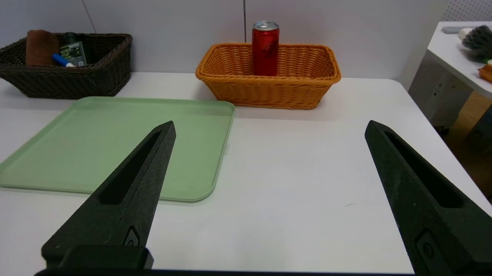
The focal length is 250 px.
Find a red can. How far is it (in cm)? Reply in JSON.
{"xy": [265, 48], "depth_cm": 51.0}
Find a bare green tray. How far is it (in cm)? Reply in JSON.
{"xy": [96, 142], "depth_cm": 48.0}
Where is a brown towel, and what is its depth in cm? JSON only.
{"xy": [40, 47], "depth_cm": 56.6}
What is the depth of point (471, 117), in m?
1.44
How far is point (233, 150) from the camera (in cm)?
45.8
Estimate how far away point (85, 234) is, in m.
0.06
